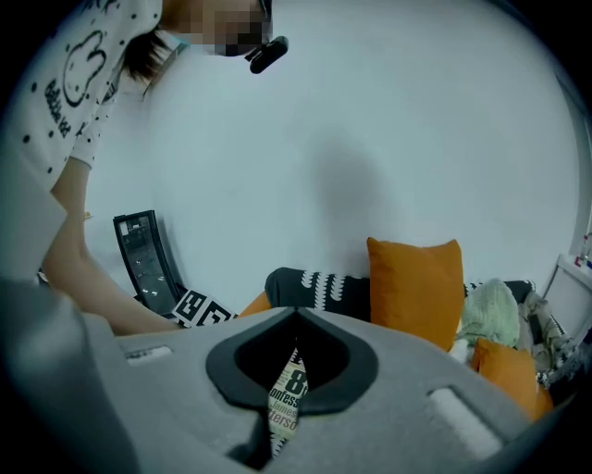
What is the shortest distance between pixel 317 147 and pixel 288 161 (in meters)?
0.12

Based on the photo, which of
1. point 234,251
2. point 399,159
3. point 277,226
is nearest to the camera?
point 399,159

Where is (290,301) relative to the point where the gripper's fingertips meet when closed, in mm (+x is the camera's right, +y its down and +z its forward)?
(-32, 220, 462)

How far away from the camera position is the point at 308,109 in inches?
15.67

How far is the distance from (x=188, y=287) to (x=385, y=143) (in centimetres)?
175.5

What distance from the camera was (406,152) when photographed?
33.6 centimetres

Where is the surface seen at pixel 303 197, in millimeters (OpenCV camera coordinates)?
(14, -149, 510)

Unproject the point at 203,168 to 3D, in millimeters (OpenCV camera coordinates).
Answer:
(-535, -387, 642)

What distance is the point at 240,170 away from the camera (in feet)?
1.87

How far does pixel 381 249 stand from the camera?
352 millimetres

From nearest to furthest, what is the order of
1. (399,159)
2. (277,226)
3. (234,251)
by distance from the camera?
(399,159) < (277,226) < (234,251)

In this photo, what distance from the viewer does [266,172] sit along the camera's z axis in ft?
1.74

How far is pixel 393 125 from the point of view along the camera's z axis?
32.2cm

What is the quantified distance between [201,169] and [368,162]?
83.7 centimetres

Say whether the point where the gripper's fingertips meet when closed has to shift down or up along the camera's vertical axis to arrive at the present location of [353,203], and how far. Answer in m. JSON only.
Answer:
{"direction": "up", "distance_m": 0.170}

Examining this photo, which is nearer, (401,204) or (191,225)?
(401,204)

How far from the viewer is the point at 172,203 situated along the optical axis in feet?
2.79

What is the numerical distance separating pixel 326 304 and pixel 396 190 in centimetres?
48.3

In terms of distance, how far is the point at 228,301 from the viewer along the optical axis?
89.2 centimetres

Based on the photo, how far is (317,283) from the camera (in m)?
0.54

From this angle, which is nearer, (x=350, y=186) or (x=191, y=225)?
(x=350, y=186)

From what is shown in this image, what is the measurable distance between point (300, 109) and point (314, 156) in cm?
19.7

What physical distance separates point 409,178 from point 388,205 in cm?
11.5

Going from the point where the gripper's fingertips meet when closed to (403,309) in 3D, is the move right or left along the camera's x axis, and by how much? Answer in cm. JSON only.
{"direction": "right", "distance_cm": 27.3}

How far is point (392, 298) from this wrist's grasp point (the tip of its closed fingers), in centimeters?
33.4

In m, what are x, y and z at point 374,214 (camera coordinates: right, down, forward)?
(0.249, -0.078, 0.436)

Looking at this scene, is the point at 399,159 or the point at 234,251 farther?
the point at 234,251
